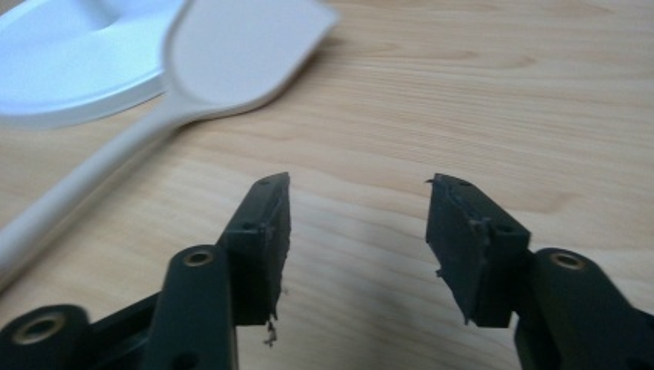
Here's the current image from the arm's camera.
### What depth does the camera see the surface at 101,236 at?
0.159 m.

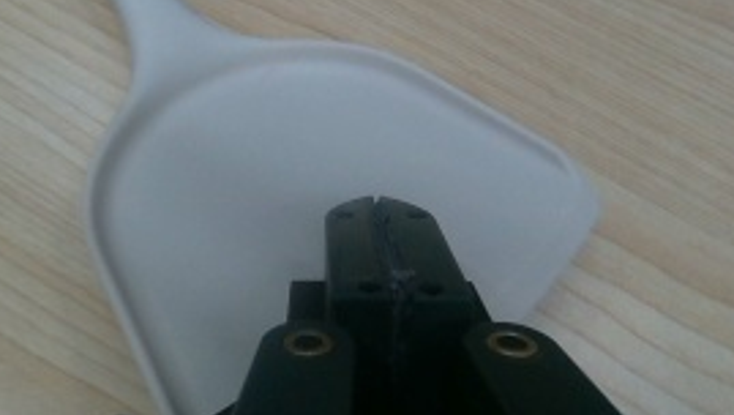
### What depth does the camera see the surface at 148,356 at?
0.116 m.

